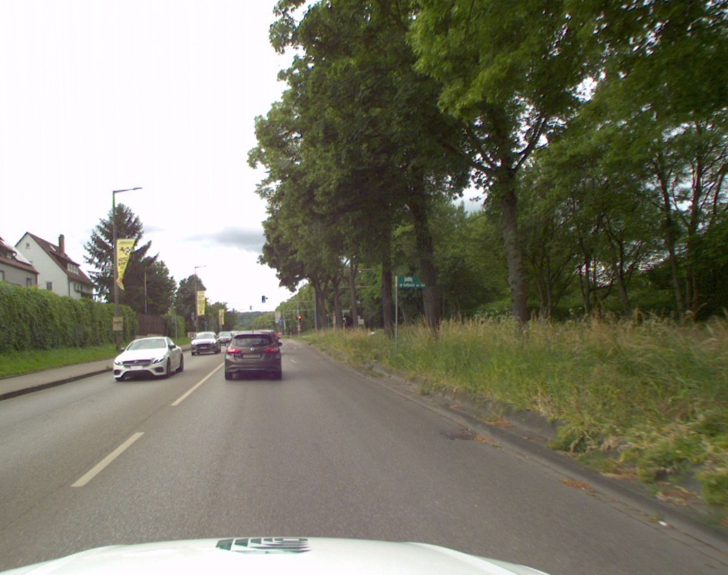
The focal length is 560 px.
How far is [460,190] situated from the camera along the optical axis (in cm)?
1556

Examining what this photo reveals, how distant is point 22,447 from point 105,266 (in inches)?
2127

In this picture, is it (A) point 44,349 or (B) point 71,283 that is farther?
(B) point 71,283

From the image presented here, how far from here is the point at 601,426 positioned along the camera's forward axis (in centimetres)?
659

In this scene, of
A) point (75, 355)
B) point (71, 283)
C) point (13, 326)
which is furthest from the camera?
point (71, 283)

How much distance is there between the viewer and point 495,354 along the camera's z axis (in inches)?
483

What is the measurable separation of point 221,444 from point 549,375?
4.23 metres

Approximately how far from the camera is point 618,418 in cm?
651

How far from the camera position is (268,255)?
149 ft

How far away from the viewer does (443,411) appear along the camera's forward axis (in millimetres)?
10156

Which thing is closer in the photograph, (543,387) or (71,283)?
(543,387)

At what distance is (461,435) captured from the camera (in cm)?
840

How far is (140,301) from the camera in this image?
56272 millimetres

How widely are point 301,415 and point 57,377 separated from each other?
43.0 feet

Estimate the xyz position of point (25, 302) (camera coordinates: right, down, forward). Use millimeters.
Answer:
(-16107, 652, 24092)

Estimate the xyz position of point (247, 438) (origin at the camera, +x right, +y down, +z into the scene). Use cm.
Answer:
(-165, 207, 753)

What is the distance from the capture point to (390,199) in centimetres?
1923

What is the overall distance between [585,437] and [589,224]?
107 ft

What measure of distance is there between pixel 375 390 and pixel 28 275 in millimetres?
48714

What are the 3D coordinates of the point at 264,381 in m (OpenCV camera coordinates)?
(-3.01, 2.72, 16.06)

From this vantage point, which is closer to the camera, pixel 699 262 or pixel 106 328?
pixel 699 262

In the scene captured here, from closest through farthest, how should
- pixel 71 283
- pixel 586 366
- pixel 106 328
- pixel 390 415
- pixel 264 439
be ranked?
pixel 264 439 → pixel 586 366 → pixel 390 415 → pixel 106 328 → pixel 71 283

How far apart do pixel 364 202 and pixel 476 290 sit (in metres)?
36.2
